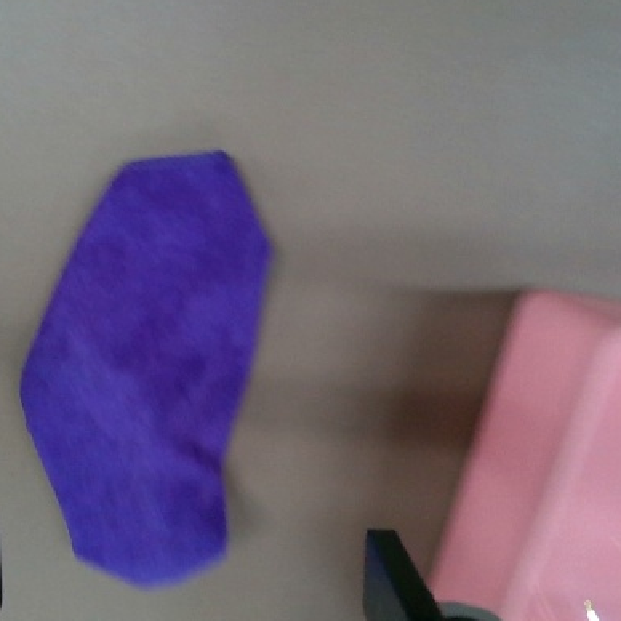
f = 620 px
(1) How far must I push the gripper forward so the fingertips line up with the pink bin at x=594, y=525, in centimeters?
Solution: Approximately 21.3 cm
(2) right shift needed to reach the pink bin?
Solution: Yes
